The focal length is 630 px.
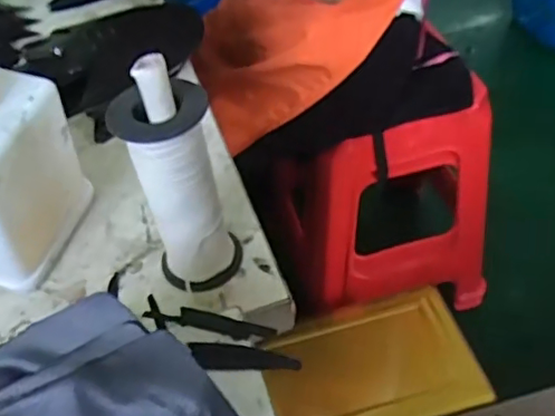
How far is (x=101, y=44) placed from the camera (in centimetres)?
64.5

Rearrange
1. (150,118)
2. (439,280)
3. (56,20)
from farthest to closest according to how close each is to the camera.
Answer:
(439,280) > (56,20) > (150,118)

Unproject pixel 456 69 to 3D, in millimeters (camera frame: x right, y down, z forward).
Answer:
(306, -237, 1092)

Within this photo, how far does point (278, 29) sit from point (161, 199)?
0.51 meters

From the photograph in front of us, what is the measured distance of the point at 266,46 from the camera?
859 mm

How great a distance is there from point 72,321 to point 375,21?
62.1 centimetres

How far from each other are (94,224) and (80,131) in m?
0.12

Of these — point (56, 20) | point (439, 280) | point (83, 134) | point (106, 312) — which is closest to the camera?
point (106, 312)

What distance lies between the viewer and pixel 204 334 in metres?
0.39

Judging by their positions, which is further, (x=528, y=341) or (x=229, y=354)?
(x=528, y=341)

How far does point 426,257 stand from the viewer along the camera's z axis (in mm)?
1159

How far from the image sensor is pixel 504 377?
4.317 ft

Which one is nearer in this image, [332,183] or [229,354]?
[229,354]

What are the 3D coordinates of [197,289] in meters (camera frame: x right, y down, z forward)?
(-0.057, 0.058, 0.451)

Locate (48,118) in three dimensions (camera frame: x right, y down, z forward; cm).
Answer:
(-16.1, -6.3, 44.2)

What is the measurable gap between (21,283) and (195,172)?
17.6cm

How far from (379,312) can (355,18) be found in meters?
0.47

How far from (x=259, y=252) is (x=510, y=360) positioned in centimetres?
101.5

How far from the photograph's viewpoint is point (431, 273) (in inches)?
48.30

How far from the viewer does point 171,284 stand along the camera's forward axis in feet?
1.50

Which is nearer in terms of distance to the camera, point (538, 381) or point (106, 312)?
point (106, 312)

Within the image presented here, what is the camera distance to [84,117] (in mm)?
593

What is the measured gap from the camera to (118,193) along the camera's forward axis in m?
0.53
